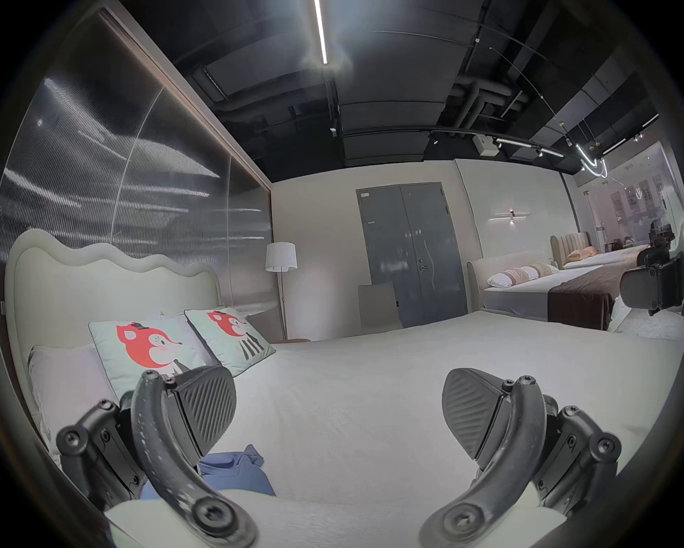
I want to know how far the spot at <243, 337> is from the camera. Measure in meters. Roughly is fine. 0.96 meters.
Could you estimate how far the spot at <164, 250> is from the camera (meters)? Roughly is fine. 0.97 meters.
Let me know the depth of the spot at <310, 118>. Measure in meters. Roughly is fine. 2.79 meters.
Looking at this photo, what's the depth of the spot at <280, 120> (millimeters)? 2738 millimeters.
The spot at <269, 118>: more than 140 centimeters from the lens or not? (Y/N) Y.
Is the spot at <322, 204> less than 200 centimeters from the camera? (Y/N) N.
